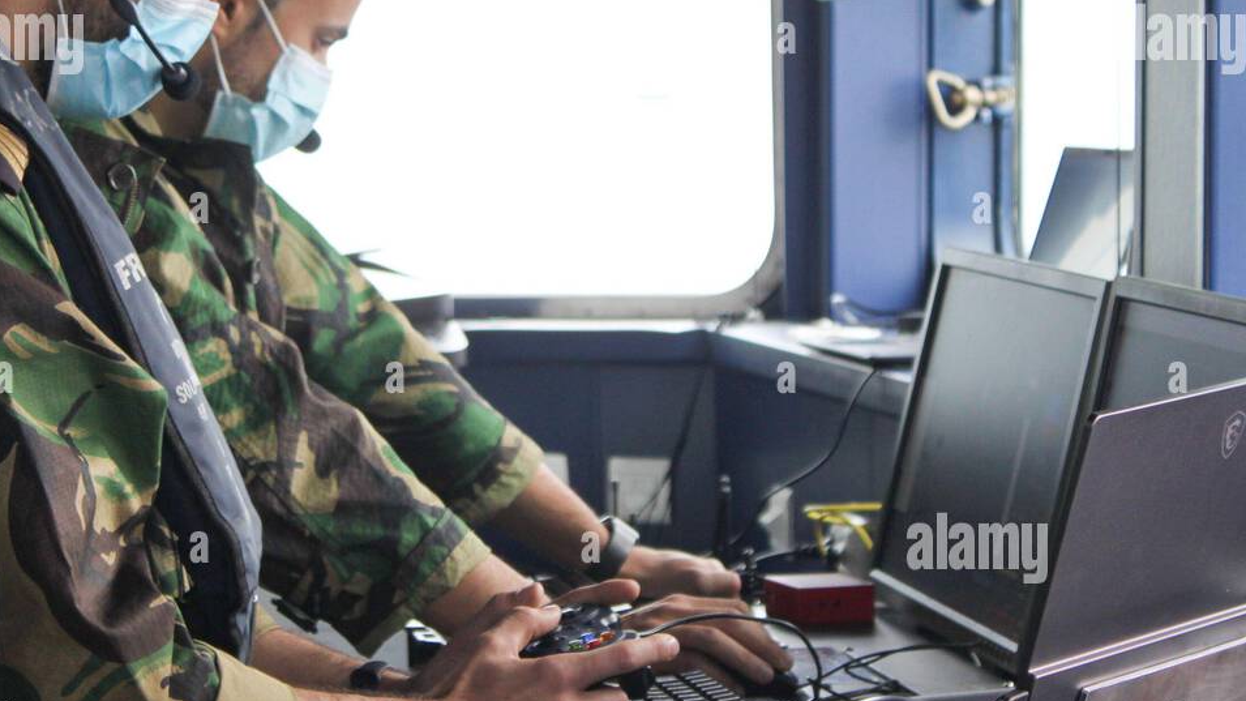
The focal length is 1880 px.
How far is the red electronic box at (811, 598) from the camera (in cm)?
205.7
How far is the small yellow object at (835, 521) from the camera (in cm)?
236.9
